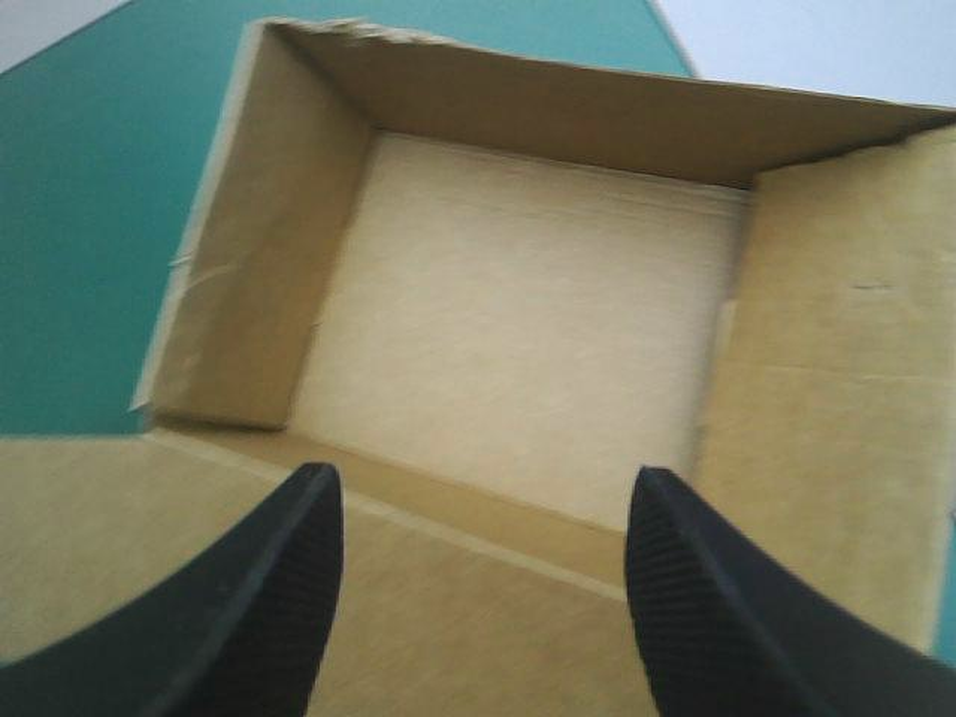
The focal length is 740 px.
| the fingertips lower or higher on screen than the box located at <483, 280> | Lower. |
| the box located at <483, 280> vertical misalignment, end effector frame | Down by 0.04 metres. |
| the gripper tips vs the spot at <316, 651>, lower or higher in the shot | Higher. |
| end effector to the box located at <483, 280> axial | 0.27 metres. |
